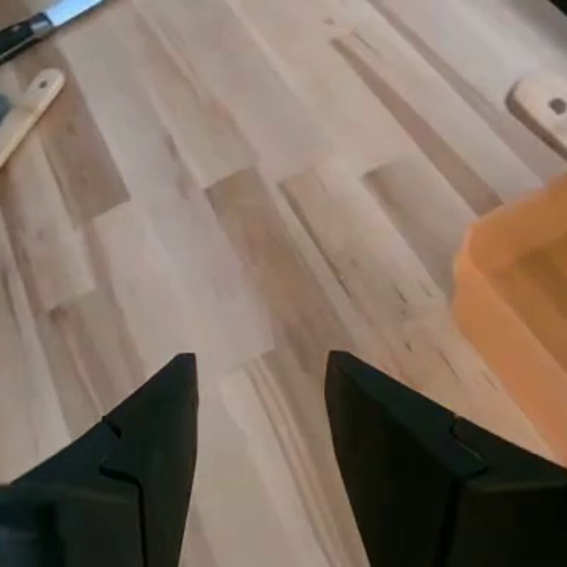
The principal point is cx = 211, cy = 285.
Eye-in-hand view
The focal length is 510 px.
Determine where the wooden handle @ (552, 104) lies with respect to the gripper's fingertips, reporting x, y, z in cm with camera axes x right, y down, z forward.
(13.3, -9.5, 11.1)

